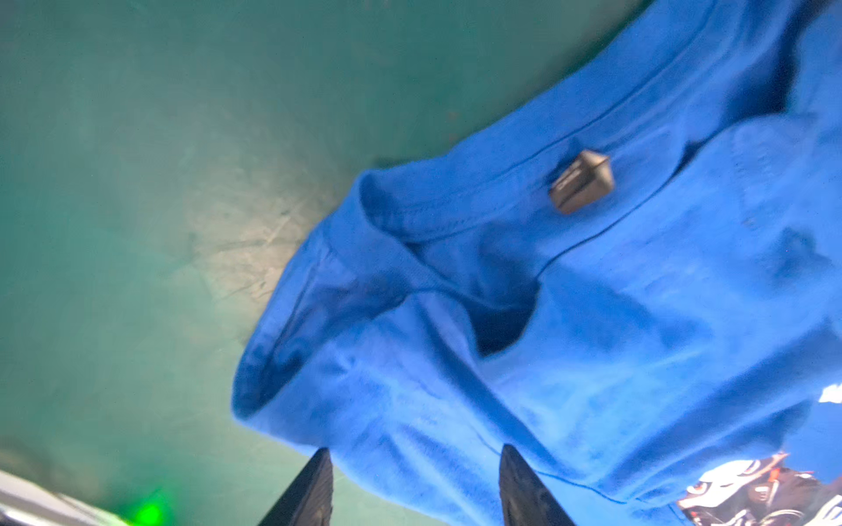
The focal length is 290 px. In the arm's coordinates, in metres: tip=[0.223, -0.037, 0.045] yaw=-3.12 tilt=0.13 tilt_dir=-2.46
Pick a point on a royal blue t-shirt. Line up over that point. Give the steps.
Royal blue t-shirt: at (390, 357)
Going straight down, the gripper lands at: (408, 381)
Error right in the image ~ -0.007 m
Error up in the image ~ 0.012 m
Image right, in the arm's axes = (cos(yaw), sin(yaw)) = (cos(-3.12), sin(-3.12)) = (-1.000, -0.022)
Image up, in the arm's axes = (-sin(yaw), cos(yaw)) = (0.022, -1.000)
Move = error right * image right + error up * image up = -0.007 * (-1.000, -0.022) + 0.012 * (0.022, -1.000) = (0.007, -0.012) m
Target = tip + move = (0.223, -0.037) + (0.007, -0.012) = (0.230, -0.049) m
Length of the move = sqrt(0.007**2 + (-0.012)**2) = 0.014 m
Lined up already (within 0.02 m)? 0.014 < 0.02, so yes
